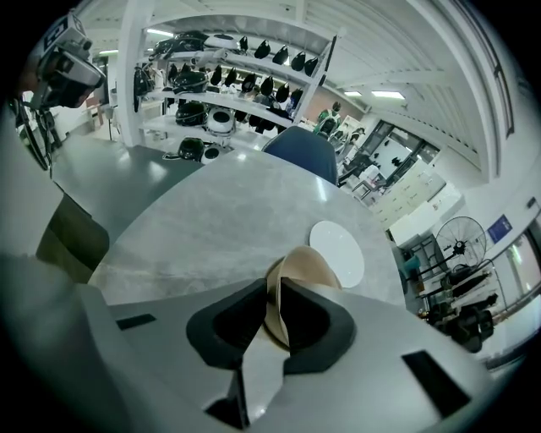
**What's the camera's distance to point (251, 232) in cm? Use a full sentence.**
Measured from the camera, point (251, 232) is 22.3 centimeters away.

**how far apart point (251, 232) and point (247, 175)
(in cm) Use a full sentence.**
As the crow flies, point (251, 232) to point (247, 175) is 17.1 centimeters.

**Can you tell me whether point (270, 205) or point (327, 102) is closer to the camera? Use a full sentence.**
Of point (270, 205) and point (327, 102), the lower depth value goes to point (270, 205).

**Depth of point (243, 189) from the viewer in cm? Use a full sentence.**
Measured from the camera, point (243, 189) is 28.5 centimeters away.

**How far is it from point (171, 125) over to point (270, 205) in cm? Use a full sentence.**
A straight line from point (171, 125) to point (270, 205) would be 180.7 centimeters long.

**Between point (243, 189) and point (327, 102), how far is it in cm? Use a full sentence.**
The distance separating point (327, 102) and point (243, 189) is roughly 580.9 centimeters.

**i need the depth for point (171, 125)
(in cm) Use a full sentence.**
The camera is separated from point (171, 125) by 110.3 centimeters.

